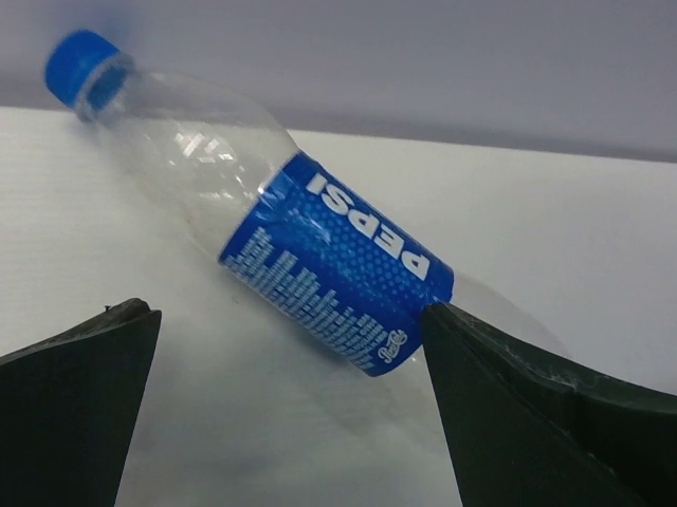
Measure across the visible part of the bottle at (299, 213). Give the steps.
Physical size: about 4.9 cm
Edge pixels: (246, 282), (330, 175)
Size in the image = sqrt((330 - 246)^2 + (282 - 175)^2) = 136 px
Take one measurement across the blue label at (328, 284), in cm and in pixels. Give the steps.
Physical size: about 4.9 cm
Edge pixels: (300, 322), (382, 215)
Size in the image = sqrt((382 - 300)^2 + (322 - 215)^2) = 135 px
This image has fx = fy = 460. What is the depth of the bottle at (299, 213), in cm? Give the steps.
Depth = focal length * physical size / size in the image = 460 * 4.9 / 136 = 16.6 cm
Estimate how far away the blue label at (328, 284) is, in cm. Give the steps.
Depth = focal length * physical size / size in the image = 460 * 4.9 / 135 = 16.7 cm
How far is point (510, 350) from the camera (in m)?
0.10
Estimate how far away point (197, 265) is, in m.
0.20
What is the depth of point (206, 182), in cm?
17.0
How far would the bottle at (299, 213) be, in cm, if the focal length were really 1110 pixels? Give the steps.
Depth = focal length * physical size / size in the image = 1110 * 4.9 / 136 = 40.0 cm
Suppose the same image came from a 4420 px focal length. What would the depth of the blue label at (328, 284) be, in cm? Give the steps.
Depth = focal length * physical size / size in the image = 4420 * 4.9 / 135 = 160.4 cm
